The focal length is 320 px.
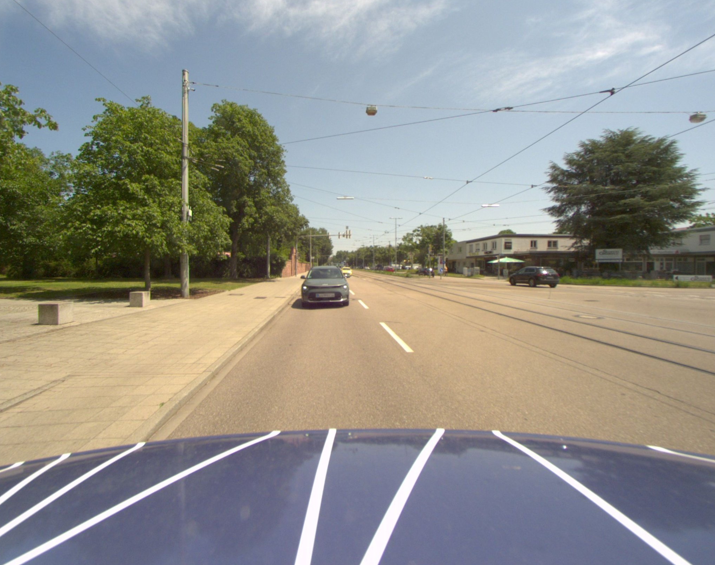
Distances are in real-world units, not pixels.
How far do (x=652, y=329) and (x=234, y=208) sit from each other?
22.4 metres

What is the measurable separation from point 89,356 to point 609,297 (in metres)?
20.9

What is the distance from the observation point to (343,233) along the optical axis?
4159 cm

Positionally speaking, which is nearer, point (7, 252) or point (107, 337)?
point (107, 337)

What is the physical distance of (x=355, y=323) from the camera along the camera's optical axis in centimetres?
878

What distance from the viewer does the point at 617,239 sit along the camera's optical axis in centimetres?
3995

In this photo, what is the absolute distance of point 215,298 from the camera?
14.3m

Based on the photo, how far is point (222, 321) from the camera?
29.5 feet

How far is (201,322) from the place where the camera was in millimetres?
8710

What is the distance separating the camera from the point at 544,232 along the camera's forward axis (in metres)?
54.8

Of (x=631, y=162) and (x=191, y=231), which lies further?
(x=631, y=162)

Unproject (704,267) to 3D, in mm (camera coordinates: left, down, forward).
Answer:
(-51825, -2423, 52537)

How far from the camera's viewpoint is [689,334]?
846 cm

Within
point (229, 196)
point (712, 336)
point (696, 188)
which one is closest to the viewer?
point (712, 336)

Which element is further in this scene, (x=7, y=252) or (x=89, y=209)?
(x=7, y=252)

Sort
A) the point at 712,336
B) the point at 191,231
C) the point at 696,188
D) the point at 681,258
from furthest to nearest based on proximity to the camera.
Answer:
the point at 681,258 > the point at 696,188 > the point at 191,231 > the point at 712,336

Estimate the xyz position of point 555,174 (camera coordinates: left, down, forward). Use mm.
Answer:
(-25287, -14013, 43065)

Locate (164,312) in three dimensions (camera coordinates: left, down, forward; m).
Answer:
(6.53, 1.00, 10.25)

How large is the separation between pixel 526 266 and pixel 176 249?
53392 millimetres

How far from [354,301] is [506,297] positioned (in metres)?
7.85

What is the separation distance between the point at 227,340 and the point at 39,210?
1462cm

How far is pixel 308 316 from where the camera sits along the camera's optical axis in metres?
10.7

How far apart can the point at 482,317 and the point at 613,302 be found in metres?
8.51
